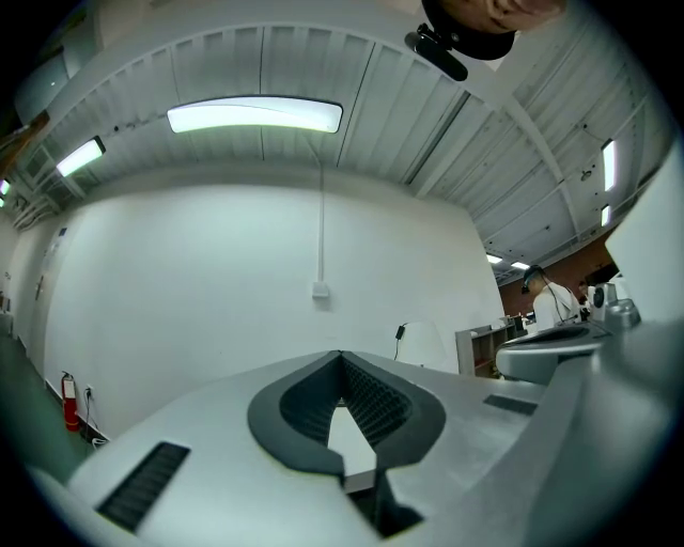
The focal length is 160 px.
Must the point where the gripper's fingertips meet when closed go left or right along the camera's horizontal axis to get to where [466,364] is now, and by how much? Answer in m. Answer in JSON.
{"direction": "right", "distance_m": 0.883}

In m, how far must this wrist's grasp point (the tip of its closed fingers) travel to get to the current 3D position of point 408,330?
0.644

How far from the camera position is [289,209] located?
43.13 inches

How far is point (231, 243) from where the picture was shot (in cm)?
90.2

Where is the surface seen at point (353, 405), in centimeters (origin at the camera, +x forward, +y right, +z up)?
(8.5, 0.7, -8.3)

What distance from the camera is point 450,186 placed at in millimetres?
1593

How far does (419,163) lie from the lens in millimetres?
1381

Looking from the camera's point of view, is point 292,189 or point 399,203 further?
point 399,203

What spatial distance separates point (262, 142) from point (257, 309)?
4.629 feet

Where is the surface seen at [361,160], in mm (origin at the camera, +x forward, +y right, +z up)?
(1383, 197, 1101)

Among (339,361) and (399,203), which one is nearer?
(339,361)

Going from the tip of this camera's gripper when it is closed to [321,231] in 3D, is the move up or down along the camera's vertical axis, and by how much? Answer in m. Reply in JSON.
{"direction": "up", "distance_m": 0.344}

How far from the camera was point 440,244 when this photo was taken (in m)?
1.370

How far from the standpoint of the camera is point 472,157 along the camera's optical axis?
1.200 meters

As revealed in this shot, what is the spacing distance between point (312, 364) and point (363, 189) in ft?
5.081

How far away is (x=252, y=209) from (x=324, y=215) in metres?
0.523

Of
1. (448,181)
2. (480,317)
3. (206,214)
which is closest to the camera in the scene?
(206,214)

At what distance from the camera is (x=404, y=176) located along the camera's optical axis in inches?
60.79

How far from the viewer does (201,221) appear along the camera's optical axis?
901 mm

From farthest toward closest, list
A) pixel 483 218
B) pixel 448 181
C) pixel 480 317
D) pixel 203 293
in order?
pixel 483 218 → pixel 448 181 → pixel 480 317 → pixel 203 293

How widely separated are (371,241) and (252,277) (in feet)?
2.700

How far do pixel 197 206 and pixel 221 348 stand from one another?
105.1 cm

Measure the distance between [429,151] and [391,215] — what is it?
810mm

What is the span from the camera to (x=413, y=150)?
1.249 meters

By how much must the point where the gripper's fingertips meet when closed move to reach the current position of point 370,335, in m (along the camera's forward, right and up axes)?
(0.779, 0.158, -0.309)

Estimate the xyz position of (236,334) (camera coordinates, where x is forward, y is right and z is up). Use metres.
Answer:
(0.723, -0.543, -0.320)

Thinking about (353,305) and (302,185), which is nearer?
(353,305)
